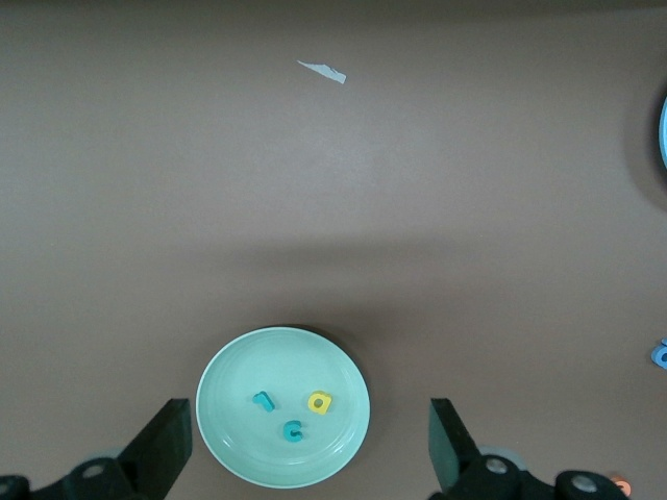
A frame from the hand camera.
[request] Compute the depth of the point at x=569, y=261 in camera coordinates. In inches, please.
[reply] 18.1 in
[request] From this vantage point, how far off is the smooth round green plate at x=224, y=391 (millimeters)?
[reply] 473 mm
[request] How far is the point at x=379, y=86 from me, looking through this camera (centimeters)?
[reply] 43.4 cm
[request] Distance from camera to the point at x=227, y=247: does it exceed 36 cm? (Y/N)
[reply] Y
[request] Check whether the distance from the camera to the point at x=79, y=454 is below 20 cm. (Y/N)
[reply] N
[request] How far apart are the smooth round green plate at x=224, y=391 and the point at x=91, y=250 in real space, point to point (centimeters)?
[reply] 22.3 cm
